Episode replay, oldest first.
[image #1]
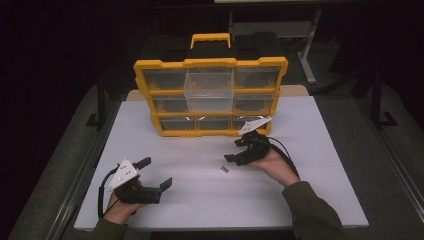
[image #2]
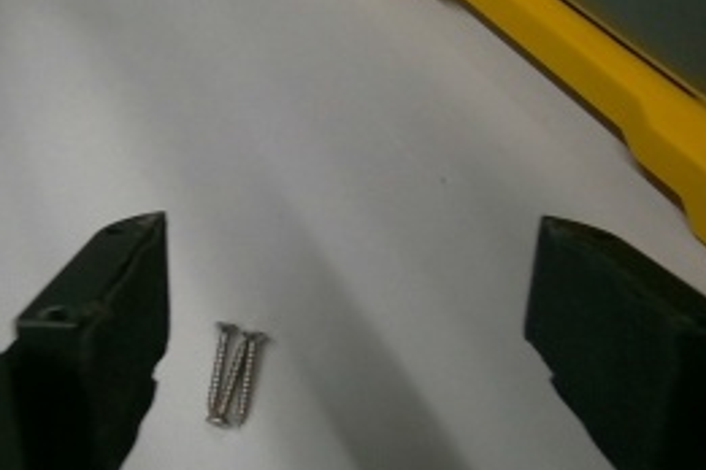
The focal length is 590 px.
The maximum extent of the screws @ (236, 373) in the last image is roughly 2.6 centimetres.
